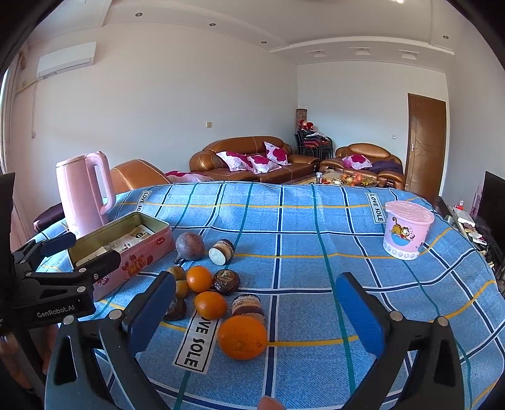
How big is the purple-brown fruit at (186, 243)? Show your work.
Actual size ≈ 4.5 cm
Opposite edges: (185, 232), (190, 260)
Apparent size = √((190 - 185)² + (260 - 232)²) = 28 px
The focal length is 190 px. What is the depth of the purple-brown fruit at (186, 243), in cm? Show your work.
Depth = focal length × actual size / apparent size = 190 × 4.5 / 28 = 30.5 cm
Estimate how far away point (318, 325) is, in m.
0.184
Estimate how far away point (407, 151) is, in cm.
278.5
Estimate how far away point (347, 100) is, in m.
3.230
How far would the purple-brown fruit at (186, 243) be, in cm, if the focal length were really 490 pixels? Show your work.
Depth = focal length × actual size / apparent size = 490 × 4.5 / 28 = 78.8 cm
